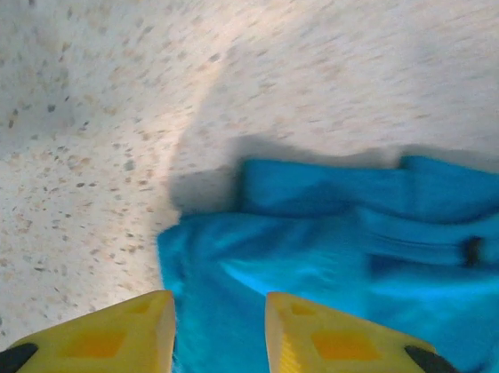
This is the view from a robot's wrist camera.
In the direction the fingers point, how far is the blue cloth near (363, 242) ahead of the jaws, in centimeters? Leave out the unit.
6.3

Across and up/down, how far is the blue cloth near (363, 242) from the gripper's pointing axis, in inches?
right by 2.6, down by 0.9

